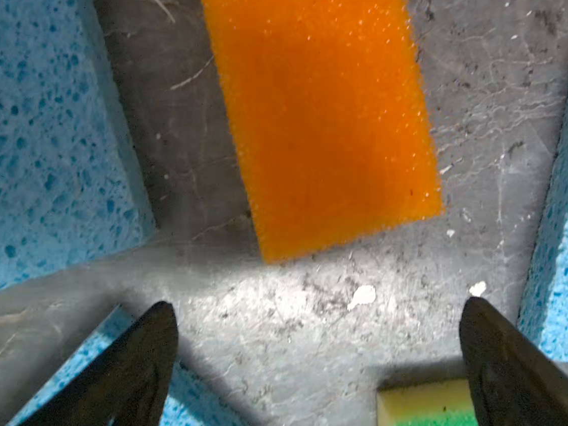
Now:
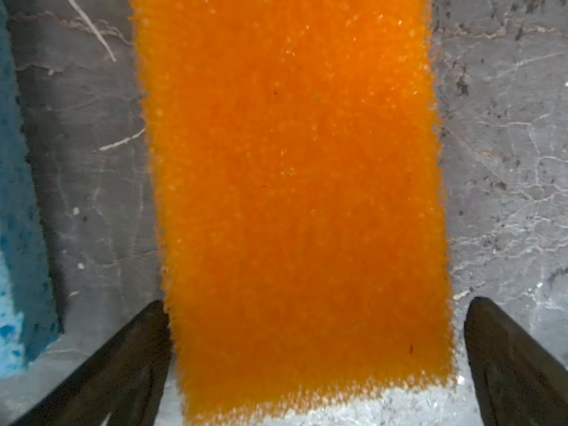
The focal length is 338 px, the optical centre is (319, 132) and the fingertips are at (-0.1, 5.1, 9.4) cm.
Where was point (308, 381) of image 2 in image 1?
[343, 223]
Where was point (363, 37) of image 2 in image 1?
out of view
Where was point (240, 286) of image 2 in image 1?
[290, 157]
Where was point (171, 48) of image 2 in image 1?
out of view
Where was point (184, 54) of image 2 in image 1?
[234, 2]
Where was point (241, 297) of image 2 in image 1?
[291, 165]
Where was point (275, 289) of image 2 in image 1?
[314, 158]
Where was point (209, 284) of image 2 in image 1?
[269, 158]
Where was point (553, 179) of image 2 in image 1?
[504, 76]
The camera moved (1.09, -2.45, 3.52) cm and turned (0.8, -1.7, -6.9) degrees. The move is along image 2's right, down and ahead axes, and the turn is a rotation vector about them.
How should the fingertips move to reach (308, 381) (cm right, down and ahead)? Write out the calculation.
Match in image 1: (343, 223)
Lens distortion: small
Without the rotation = (343, 223) rotated by (-0.8, 1.7, 6.9) degrees = (342, 231)
Disparity in y = 231 - 381 = -150 px
Pixels from centre = 231 - 132 = 99 px
Depth = (focal length × move down - pixels from centre × move ahead) / disparity = (338 × (-2.45) - 99 × 3.52) / (-150) = (-828.1 - 348.48) / (-150) = -1176.58 / (-150) = 7.8 cm
Right of the camera ≈ -0.2 cm
Down from the camera ≈ 5.4 cm
Offset = (right, down, depth) - fingertips = (-0.2, 5.4, 7.8) - (-0.1, 5.1, 9.4) = (-0.1, 0.3, -1.6) cm
Between the fingers? yes
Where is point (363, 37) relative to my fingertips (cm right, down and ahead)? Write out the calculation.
Match in image 1: out of view, so can't triangulate
Estimated depth ≈ 8.0 cm
Right of the camera = (x - centre x) × depth / focal length = (363 - 319) × 8.0 / 338 = 1.0 cm
Down from the camera = (y - centre y) × depth / focal length = (37 - 132) × 8.0 / 338 = -2.2 cm
Offset = (right, down, depth) - fingertips = (1.0, -2.2, 8.0) - (-0.1, 5.1, 9.4) = (1.1, -7.3, -1.4) cm
Between the fingers? no
